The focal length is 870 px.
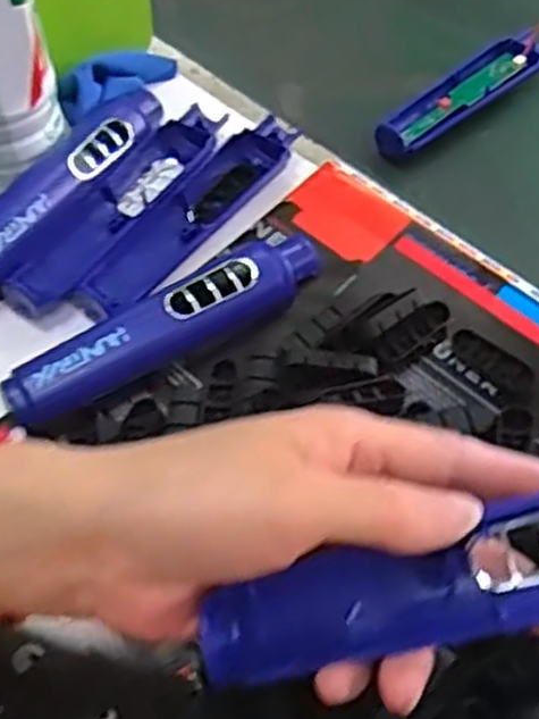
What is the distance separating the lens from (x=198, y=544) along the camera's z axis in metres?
0.255

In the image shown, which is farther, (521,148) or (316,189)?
(521,148)

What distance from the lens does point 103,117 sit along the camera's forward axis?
0.511 meters

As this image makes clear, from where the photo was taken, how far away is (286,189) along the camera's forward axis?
52.3 centimetres

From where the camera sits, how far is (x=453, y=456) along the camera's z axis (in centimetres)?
27.9

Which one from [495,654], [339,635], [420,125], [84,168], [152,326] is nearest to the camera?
[339,635]

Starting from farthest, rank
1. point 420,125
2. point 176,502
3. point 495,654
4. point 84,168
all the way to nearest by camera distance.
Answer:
point 420,125
point 84,168
point 495,654
point 176,502

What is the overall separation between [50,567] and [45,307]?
218 millimetres

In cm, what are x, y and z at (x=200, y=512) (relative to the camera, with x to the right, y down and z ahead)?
(-1.9, 4.2, 25.2)

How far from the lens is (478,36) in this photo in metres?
0.643

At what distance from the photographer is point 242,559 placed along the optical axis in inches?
10.11

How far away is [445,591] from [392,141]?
341 millimetres

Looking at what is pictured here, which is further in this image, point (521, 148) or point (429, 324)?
point (521, 148)

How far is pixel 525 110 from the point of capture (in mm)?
588

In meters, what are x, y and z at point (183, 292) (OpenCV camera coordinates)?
(-0.043, -0.035, 0.445)

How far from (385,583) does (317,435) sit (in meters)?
0.053

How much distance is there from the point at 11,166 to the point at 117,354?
142mm

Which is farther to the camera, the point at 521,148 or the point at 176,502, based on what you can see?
the point at 521,148

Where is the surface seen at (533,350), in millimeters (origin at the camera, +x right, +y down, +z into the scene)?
(139, -5, 448)

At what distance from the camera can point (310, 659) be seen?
277mm

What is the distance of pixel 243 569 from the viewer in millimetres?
259

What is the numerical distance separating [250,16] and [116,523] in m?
0.482

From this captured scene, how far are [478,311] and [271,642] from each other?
240 millimetres
